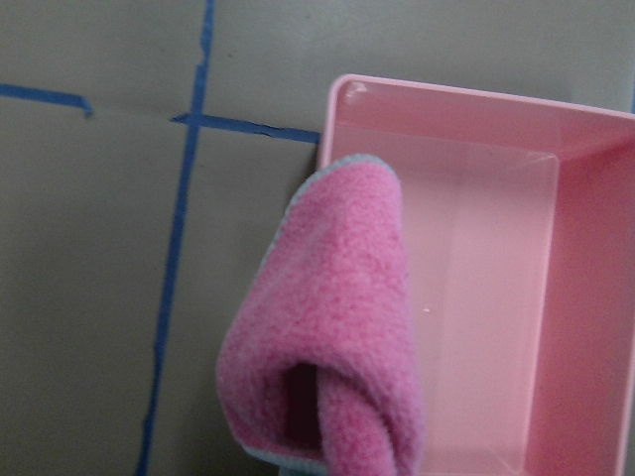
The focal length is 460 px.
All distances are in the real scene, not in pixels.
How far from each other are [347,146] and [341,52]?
0.270 feet

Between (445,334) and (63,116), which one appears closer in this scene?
(63,116)

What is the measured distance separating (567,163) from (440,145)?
4.74 inches

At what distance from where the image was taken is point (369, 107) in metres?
0.344

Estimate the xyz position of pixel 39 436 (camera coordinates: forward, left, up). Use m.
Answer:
(0.372, 0.228, -0.164)

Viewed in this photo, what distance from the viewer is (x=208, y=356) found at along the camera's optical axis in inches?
15.28

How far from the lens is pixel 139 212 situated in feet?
1.237

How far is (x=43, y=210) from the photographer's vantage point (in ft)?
1.205

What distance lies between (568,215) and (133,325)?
0.389 m

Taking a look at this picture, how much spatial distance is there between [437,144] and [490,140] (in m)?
0.046

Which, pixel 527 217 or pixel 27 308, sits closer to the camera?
pixel 27 308

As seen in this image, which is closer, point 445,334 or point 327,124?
point 327,124

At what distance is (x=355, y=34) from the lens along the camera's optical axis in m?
0.398

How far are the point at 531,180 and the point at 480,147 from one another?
0.058m

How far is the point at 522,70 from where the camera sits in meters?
0.420

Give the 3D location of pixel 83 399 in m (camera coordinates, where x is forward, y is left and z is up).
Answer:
(0.376, 0.193, -0.134)

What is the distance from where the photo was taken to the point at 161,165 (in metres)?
0.378

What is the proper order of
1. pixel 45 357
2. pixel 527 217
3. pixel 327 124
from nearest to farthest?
pixel 327 124, pixel 45 357, pixel 527 217

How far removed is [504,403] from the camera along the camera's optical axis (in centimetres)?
42.4

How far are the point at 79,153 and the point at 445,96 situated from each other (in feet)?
0.941

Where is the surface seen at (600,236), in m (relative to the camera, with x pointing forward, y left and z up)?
(0.372, -0.229, 0.000)

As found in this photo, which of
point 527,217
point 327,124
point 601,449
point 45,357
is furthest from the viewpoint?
point 527,217

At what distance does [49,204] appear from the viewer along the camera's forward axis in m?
0.368
